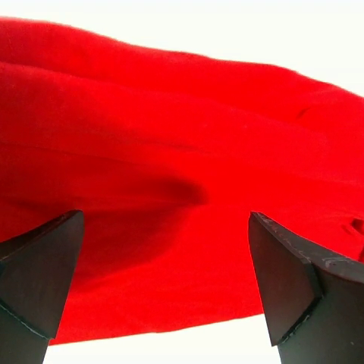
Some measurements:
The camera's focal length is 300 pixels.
the red cloth at 166,167 camera range: 15.6 cm
point 37,115 camera range: 11.6 cm
distant one of point 87,133, point 345,214: point 345,214
camera depth of point 188,343: 27.8 cm
point-to-point distance point 340,141–the red cloth at 166,167: 14.1 cm
point 211,148 z-depth: 16.2 cm
proximity winner point 340,141 vs point 204,19: point 204,19
